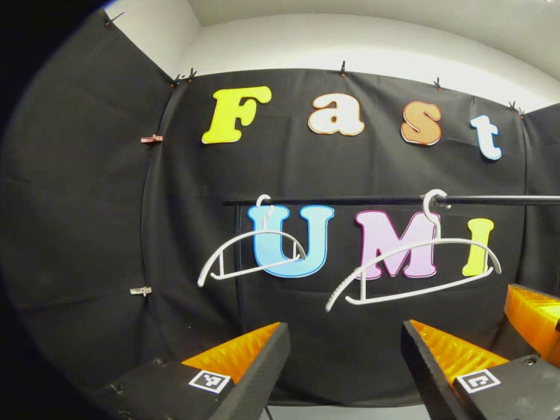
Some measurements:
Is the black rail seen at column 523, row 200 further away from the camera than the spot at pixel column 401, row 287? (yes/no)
no
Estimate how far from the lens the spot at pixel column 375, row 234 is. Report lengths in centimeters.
80.2 cm
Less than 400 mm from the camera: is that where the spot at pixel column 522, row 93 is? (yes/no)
no
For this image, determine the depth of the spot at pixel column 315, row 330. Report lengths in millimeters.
807 mm
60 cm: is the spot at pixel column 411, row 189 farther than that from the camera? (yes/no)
yes
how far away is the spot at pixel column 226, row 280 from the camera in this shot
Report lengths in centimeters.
90.6 cm
